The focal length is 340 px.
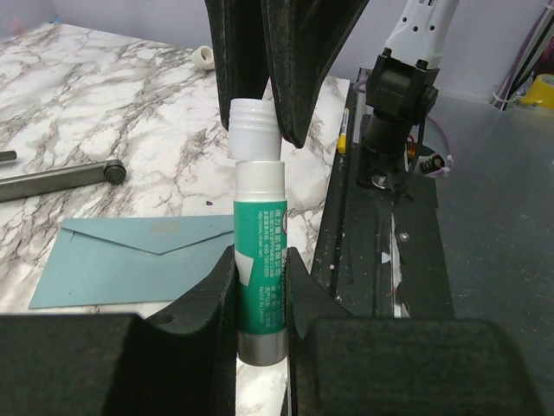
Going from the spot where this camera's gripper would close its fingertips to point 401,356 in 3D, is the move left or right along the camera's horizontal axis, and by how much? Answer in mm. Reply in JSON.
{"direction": "right", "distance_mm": 18}

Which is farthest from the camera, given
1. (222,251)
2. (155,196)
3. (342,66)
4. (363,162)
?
(342,66)

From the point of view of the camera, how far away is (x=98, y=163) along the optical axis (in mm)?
413

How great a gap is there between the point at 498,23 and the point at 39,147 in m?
0.807

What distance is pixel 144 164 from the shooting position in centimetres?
46.0

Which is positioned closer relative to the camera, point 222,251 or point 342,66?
point 222,251

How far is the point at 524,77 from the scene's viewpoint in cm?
66.7

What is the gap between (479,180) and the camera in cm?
51.2

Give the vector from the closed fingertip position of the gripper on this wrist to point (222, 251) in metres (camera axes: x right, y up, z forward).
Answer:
(-0.056, -0.024, 0.220)

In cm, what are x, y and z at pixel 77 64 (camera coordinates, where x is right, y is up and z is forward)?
(-39.1, 28.5, 64.8)

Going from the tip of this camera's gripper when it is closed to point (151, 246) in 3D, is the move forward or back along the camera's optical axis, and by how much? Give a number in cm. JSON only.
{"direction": "forward", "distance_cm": 21.3}

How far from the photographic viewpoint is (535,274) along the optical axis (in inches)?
15.45

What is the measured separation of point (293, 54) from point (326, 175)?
1.263 feet

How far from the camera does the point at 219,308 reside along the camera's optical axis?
0.279 feet

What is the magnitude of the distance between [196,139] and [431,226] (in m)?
0.354

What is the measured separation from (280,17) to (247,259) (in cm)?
7.8

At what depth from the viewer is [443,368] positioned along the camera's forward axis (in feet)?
0.103

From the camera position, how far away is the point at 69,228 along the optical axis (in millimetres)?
367

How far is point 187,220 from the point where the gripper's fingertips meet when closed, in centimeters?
26.5

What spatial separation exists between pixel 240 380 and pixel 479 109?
2.545ft

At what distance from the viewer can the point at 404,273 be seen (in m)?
0.375

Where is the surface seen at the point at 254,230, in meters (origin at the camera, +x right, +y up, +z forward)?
(-0.008, -0.006, 0.115)

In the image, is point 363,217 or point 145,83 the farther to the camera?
point 145,83

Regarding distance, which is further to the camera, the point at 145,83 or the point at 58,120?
the point at 145,83

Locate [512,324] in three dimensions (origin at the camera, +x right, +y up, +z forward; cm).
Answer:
(23.7, -11.4, 34.2)

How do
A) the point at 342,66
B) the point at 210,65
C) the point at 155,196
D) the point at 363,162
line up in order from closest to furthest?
the point at 155,196
the point at 363,162
the point at 210,65
the point at 342,66

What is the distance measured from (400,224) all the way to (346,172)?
11.7cm
